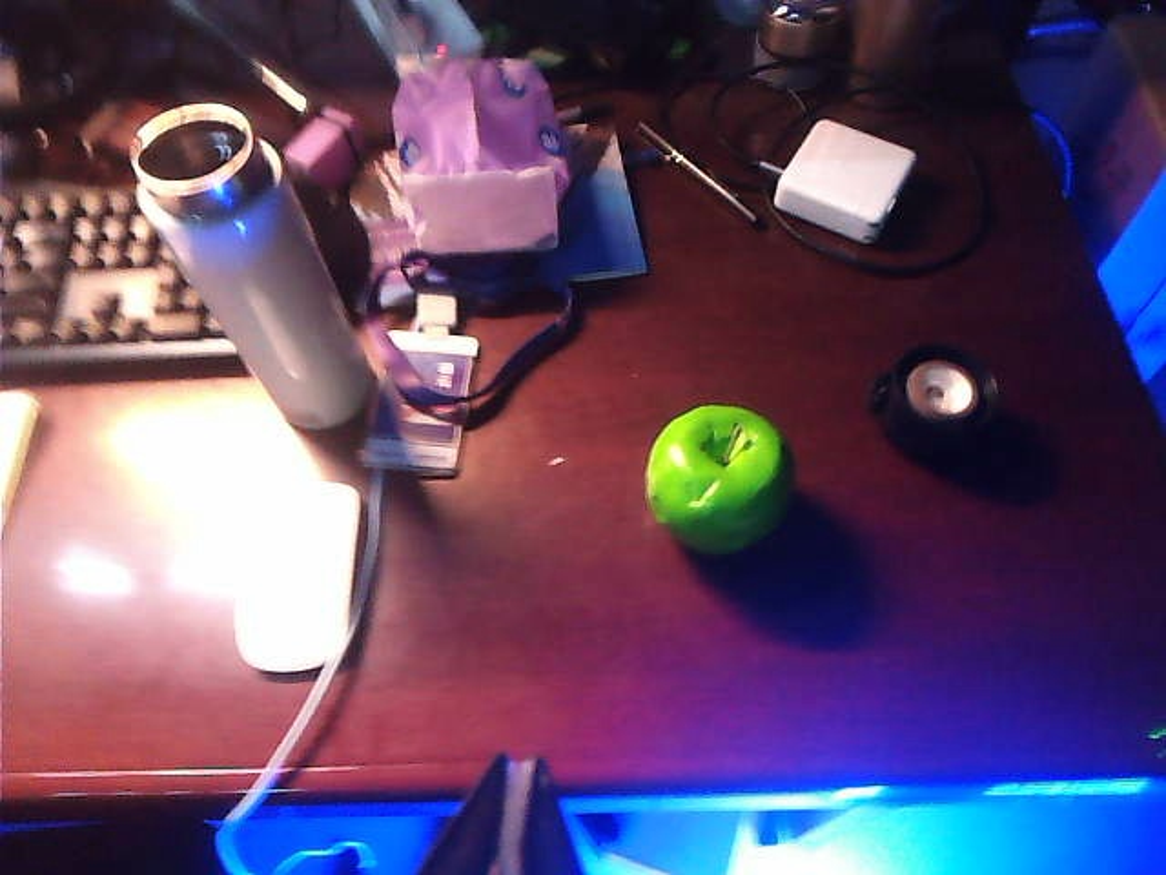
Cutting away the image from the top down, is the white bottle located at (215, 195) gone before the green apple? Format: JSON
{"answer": "yes"}
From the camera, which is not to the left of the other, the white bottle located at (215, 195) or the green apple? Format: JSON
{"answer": "the green apple"}
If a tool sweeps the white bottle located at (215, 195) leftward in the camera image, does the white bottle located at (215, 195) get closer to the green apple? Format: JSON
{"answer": "no"}
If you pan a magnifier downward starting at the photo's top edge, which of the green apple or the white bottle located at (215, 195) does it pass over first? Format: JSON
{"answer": "the white bottle"}
